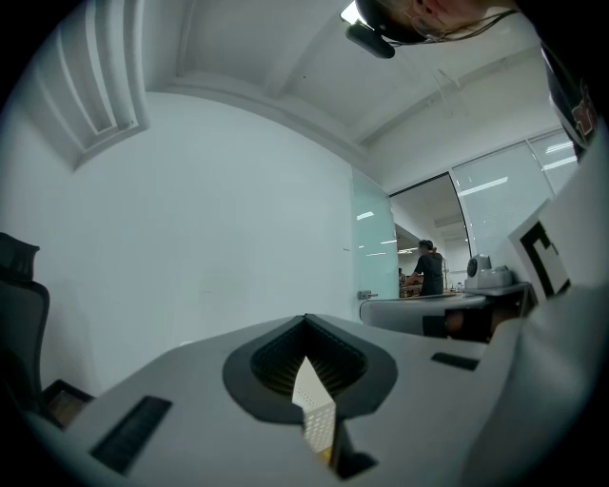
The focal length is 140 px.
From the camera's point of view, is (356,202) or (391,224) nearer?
(356,202)

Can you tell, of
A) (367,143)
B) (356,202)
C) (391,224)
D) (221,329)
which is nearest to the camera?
(221,329)

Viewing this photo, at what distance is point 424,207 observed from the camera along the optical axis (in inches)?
90.91

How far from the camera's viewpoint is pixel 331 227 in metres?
1.241

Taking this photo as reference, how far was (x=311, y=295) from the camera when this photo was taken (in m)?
1.019

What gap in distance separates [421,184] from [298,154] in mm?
1722

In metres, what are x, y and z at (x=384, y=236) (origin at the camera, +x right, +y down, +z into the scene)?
(1.004, -0.093, 1.661)

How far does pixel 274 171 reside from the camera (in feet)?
3.331

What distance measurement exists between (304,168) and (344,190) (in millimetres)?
510

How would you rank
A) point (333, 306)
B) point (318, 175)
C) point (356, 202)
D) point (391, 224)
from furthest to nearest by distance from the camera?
point (391, 224) > point (356, 202) > point (318, 175) > point (333, 306)

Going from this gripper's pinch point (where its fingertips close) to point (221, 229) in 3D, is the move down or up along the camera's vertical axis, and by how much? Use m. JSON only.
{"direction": "up", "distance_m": 0.135}

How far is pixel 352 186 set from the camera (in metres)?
1.535

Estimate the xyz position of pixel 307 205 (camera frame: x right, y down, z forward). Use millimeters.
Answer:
(25, -307, 1137)

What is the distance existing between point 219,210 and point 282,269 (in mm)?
538

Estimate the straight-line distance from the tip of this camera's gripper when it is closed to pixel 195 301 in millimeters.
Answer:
817

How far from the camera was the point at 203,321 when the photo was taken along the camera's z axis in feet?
2.032

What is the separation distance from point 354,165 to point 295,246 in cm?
192.8

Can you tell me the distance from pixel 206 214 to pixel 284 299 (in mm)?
708

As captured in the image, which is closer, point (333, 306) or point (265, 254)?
point (265, 254)

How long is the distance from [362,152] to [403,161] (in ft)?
2.377

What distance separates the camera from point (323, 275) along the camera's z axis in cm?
110.6

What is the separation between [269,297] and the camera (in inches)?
33.50

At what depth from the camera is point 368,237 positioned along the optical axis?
4.883 feet

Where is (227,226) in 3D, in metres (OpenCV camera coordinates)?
(-0.453, -0.100, 0.784)

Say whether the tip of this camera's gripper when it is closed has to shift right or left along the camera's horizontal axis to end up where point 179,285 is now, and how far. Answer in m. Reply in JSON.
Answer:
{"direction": "left", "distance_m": 0.659}

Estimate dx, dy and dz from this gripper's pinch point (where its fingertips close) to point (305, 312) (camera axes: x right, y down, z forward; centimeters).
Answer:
(0.0, 44.0, 85.9)
